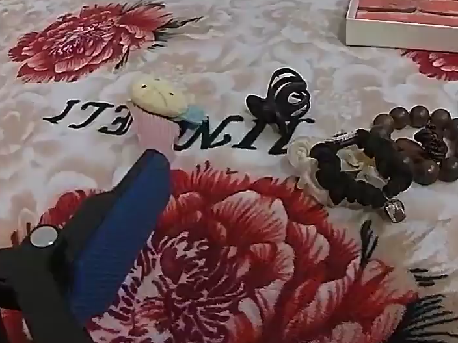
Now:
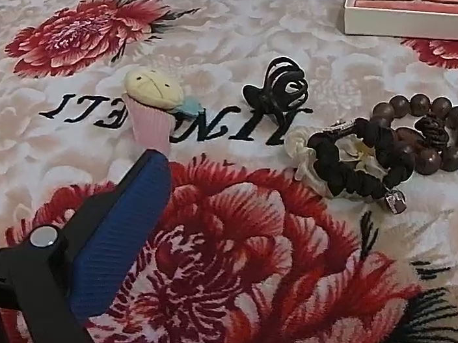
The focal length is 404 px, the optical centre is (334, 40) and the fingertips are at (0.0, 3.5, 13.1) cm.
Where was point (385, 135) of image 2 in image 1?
[385, 146]
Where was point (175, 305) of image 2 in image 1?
[180, 309]
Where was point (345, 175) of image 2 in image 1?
[346, 185]
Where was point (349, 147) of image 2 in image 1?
[350, 157]
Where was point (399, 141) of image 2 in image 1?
[398, 152]
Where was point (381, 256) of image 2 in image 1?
[380, 263]
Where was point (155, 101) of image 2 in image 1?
[160, 109]
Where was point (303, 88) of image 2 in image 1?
[305, 98]
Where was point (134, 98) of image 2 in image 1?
[138, 106]
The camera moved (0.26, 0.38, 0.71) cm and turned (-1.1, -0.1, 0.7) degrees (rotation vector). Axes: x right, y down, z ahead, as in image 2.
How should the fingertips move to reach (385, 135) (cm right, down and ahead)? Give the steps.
Match in image 1: (385, 146)
Lens distortion: small
Corrected for the turn = (385, 146) rotated by (1.1, 0.1, -0.7) degrees = (387, 137)
Disparity in x = 387 - 385 = 2 px, too small to triangulate
Depth ~ 27.5 cm
Right of the camera ~ 3.6 cm
Down from the camera ~ 6.6 cm
Offset = (right, down, depth) - fingertips = (3.6, 6.6, 27.5) - (0.0, 3.5, 13.1) = (3.6, 3.1, 14.4) cm
If I closed now, would that point be between the fingertips? no
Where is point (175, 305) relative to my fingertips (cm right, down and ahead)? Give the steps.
Match in image 1: (180, 309)
Lens distortion: too large to triangulate
Depth ~ 16.5 cm
Right of the camera ~ -8.3 cm
Down from the camera ~ 13.9 cm
Offset = (right, down, depth) - fingertips = (-8.3, 13.9, 16.5) - (0.0, 3.5, 13.1) = (-8.3, 10.4, 3.4) cm
If I closed now, would that point be between the fingertips? no
